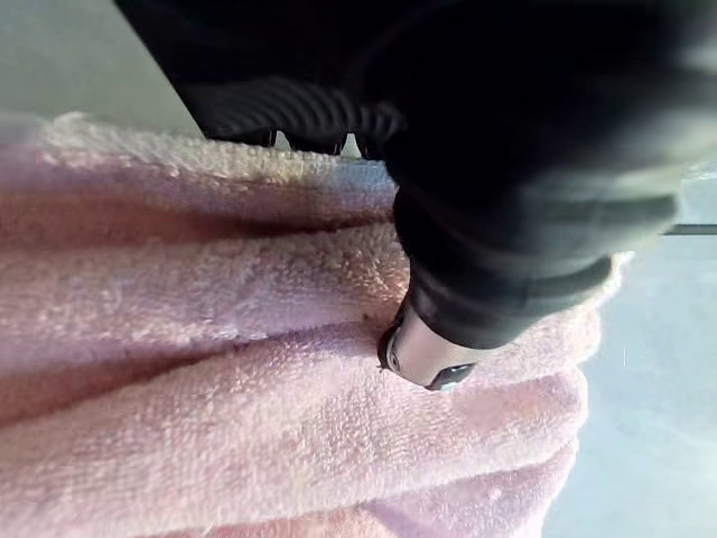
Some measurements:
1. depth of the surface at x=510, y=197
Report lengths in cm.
It's roughly 5.3 centimetres from the lens.
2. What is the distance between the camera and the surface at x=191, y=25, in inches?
Estimated at 2.4 inches.
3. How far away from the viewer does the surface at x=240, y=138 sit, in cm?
8.7 centimetres, roughly.
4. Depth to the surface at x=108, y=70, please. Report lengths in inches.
It's 5.3 inches away.
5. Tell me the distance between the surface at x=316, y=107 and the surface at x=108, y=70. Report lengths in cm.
About 11.8 centimetres apart.
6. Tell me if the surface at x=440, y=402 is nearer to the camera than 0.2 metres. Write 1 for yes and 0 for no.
1
